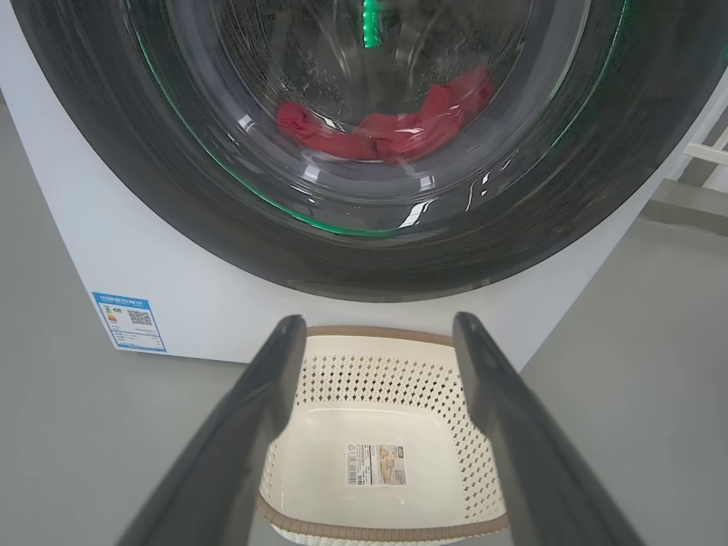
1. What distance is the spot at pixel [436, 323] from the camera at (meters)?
about 0.462 meters
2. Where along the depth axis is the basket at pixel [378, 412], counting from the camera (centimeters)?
about 51.9 centimeters
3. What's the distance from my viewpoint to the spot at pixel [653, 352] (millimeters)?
about 686 millimeters
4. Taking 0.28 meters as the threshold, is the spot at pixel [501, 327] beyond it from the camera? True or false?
true
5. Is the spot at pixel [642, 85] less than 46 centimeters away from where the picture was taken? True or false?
true
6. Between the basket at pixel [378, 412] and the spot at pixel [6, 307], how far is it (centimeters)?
about 58.6 centimeters
